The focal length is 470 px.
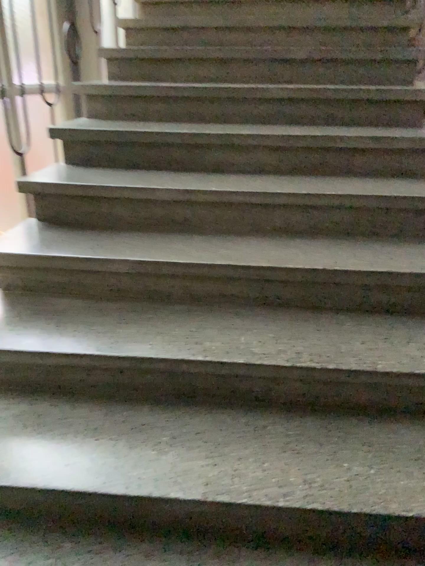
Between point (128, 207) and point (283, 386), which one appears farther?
point (128, 207)

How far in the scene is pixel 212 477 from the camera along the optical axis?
1.08 metres

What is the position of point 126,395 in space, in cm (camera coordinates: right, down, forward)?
(-25, 34, 135)

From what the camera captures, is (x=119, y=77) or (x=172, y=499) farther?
(x=119, y=77)

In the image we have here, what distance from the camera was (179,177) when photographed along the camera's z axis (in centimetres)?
178

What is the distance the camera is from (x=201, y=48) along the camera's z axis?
250cm

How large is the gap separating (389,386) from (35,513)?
0.95 meters

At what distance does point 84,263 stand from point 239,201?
59 cm

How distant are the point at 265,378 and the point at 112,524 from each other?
519 mm

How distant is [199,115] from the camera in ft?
7.30

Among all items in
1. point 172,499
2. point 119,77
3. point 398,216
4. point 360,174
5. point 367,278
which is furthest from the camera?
point 119,77

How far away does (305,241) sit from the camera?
5.47ft

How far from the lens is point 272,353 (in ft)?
4.20

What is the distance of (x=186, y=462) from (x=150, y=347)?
12.8 inches

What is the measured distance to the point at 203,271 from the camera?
59.1 inches

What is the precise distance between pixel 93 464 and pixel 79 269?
2.17 feet

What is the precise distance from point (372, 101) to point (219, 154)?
76 centimetres

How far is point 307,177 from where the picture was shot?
182 centimetres

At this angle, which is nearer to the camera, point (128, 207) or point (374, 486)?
point (374, 486)

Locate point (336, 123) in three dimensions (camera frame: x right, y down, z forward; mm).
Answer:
(552, -677, 2072)

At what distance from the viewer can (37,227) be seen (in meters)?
1.75

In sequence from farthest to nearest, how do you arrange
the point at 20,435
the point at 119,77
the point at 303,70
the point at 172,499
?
the point at 119,77 > the point at 303,70 > the point at 20,435 > the point at 172,499

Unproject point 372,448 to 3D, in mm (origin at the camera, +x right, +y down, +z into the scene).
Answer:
(397, 427, 1163)
